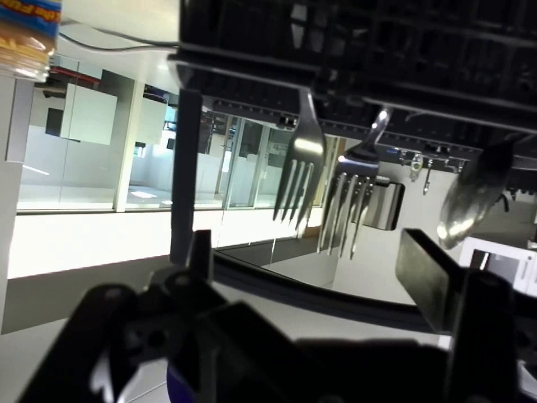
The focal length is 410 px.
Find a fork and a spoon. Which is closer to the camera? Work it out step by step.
Fork: at (359, 156), depth ≈ 22.7 cm
Spoon: at (476, 184), depth ≈ 19.6 cm
Depths: 19.6 < 22.7
Closer to the camera: spoon
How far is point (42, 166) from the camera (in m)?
4.54
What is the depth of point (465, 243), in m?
2.80
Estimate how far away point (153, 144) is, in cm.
575.1
